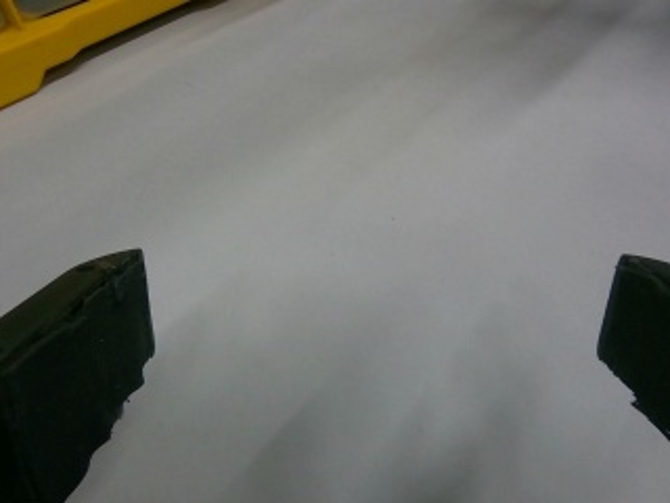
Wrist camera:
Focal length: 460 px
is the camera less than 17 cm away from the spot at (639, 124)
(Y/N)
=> N.
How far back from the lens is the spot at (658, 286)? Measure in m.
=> Looks like 0.074 m.
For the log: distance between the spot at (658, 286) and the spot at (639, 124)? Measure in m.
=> About 0.196 m, straight-line.
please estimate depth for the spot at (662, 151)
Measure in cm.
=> About 21.5 cm.
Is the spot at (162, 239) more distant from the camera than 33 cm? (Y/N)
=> N.
